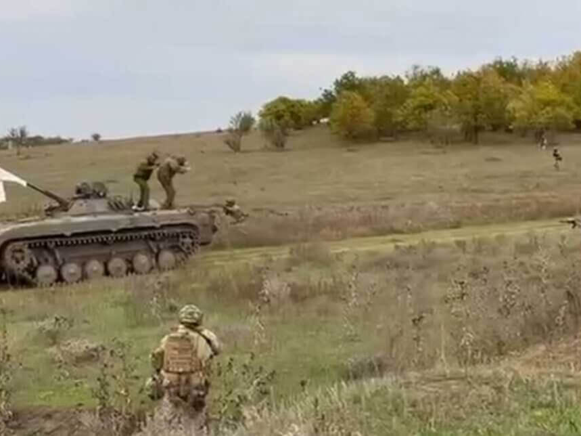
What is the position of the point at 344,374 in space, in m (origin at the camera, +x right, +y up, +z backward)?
(0.54, -1.56, -12.84)

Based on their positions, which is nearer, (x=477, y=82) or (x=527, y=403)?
(x=527, y=403)

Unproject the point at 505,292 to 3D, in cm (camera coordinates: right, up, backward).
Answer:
(252, -88, -1506)

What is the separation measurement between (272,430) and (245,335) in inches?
291

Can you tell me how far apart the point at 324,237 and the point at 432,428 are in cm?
2143

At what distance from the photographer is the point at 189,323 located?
10.4 meters

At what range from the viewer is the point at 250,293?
19.0m

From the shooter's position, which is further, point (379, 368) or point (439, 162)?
point (439, 162)

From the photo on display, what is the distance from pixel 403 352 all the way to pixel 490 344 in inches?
35.8

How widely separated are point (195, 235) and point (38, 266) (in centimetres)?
384

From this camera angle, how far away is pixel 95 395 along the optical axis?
12091mm

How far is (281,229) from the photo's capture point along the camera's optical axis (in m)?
29.7

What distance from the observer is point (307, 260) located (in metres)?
23.3

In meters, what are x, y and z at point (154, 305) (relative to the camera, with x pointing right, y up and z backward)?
(-1.89, -1.22, -17.93)

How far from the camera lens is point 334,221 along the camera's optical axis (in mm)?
30908

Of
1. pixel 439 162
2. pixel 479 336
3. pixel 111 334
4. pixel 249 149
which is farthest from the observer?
pixel 249 149

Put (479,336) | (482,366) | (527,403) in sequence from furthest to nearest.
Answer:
(479,336), (482,366), (527,403)

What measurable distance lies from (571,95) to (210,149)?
61.1 feet

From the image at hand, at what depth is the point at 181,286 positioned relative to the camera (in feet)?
66.4

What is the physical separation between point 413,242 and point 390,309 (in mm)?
10547

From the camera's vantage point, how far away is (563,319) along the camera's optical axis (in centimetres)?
1360

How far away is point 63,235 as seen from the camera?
938 inches

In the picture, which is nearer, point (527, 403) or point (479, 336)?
point (527, 403)
